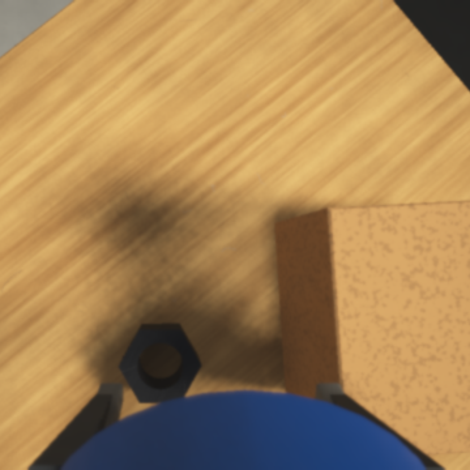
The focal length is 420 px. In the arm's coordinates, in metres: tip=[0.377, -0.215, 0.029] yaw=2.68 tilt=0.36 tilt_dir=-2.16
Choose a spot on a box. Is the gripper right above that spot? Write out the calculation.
Box: pixel (405, 317)
Where the gripper would land: (201, 346)
Error right in the picture ≈ 0.060 m
Error up in the picture ≈ 0.023 m
Picture right, in the arm's axes = (cos(yaw), sin(yaw)) = (cos(2.68), sin(2.68)) = (-0.895, 0.445)
Picture up, in the arm's axes = (-sin(yaw), cos(yaw)) = (-0.445, -0.895)
Move = error right · picture right + error up · picture up = 0.060 · (-0.895, 0.445) + 0.023 · (-0.445, -0.895) = (-0.064, 0.006) m
Target = tip + move = (0.377, -0.215) + (-0.064, 0.006) = (0.313, -0.209) m
Distance to move = √((-0.064)² + 0.006²) = 0.064 m
Lined up (within 0.02 m)? 0.064 ≥ 0.02, so no
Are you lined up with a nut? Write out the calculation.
Nut: pixel (156, 385)
Where the gripper would land: (201, 346)
Error right in the picture ≈ -0.021 m
Error up in the picture ≈ -0.015 m
Picture right, in the arm's axes = (cos(yaw), sin(yaw)) = (cos(2.68), sin(2.68)) = (-0.895, 0.445)
Picture up, in the arm's axes = (-sin(yaw), cos(yaw)) = (-0.445, -0.895)
Move = error right · picture right + error up · picture up = -0.021 · (-0.895, 0.445) + (-0.015) · (-0.445, -0.895) = (0.025, 0.004) m
Target = tip + move = (0.377, -0.215) + (0.025, 0.004) = (0.402, -0.211) m
Distance to move = √(0.025² + 0.004²) = 0.025 m
Lined up (within 0.02 m)? 0.025 ≥ 0.02, so no
